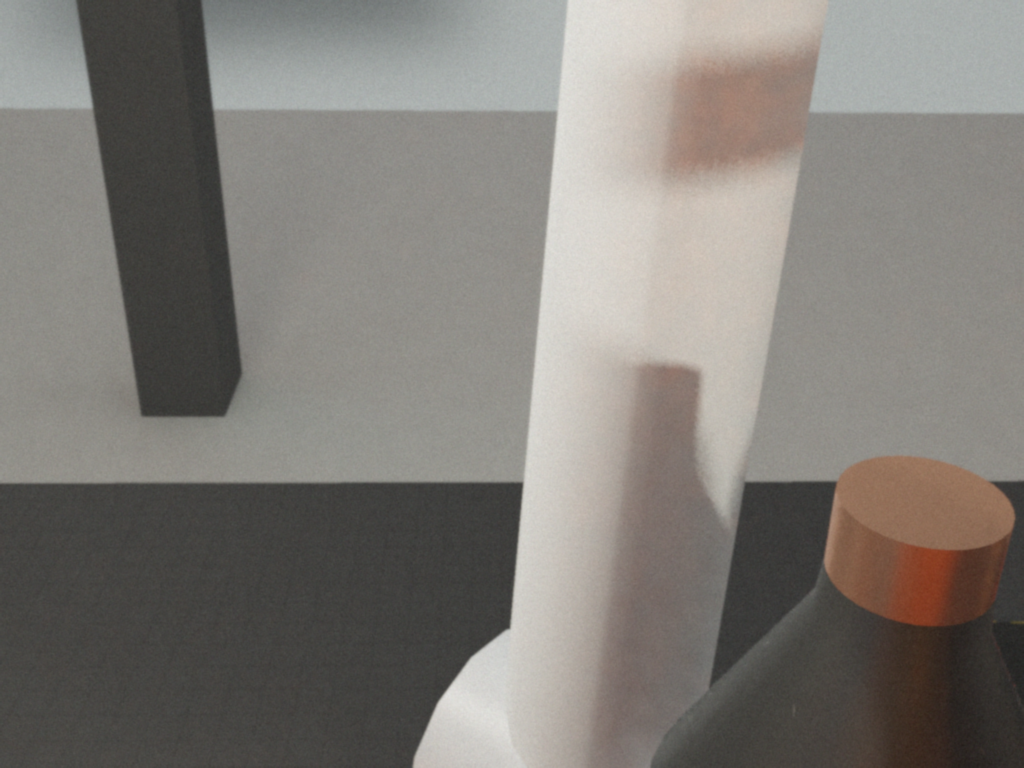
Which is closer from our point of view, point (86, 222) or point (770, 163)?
point (770, 163)

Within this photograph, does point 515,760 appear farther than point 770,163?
Yes

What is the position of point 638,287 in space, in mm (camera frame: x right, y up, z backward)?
(34, 26, -313)

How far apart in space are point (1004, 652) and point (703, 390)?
39.4 centimetres

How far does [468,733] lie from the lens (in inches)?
15.91

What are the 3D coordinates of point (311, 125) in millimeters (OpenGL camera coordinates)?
(-753, 971, -4409)

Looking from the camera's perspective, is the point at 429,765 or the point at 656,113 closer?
the point at 656,113

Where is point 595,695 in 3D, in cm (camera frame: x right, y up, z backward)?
(2.6, -9.7, -36.4)

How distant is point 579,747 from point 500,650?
0.201ft

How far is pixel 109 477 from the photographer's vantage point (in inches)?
87.61

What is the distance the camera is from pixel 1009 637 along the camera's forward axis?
2.094ft

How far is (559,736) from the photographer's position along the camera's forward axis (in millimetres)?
376

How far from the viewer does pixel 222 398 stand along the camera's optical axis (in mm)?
2411

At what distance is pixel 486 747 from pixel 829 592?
0.216 m

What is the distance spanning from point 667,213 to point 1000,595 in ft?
1.580

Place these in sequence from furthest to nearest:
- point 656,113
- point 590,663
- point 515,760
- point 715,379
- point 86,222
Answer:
1. point 86,222
2. point 515,760
3. point 590,663
4. point 715,379
5. point 656,113

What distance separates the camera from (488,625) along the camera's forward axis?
65.5 centimetres

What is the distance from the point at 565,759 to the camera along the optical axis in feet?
1.239

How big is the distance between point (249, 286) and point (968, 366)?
5.822ft

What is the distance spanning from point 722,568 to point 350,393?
2.209 m

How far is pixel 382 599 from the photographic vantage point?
0.675m

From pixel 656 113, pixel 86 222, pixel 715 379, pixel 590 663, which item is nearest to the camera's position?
pixel 656 113

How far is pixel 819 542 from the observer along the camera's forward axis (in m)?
0.729
